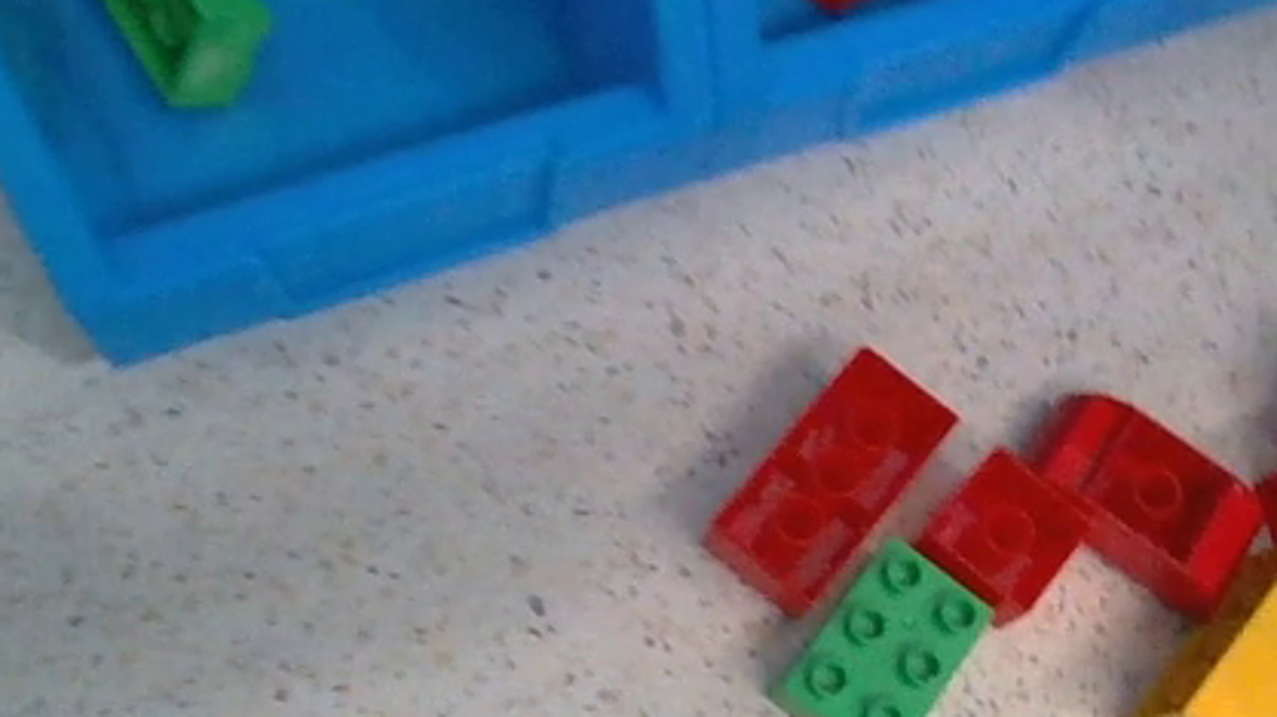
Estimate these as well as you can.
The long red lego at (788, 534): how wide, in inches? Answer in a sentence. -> From the image, the width of the long red lego at (788, 534) is estimated at 1.2 inches.
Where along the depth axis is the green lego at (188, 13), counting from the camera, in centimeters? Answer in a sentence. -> The green lego at (188, 13) sits 30.3 centimeters from the camera.
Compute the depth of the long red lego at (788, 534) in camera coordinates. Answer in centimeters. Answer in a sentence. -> The distance between the lens and the long red lego at (788, 534) is 28.9 centimeters.
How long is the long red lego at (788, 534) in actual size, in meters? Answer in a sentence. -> Taking its longest dimension, the long red lego at (788, 534) measures about 0.065 meters.
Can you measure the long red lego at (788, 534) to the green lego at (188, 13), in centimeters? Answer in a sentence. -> The vector from the long red lego at (788, 534) to the green lego at (188, 13) has a length of 20.2 centimeters.
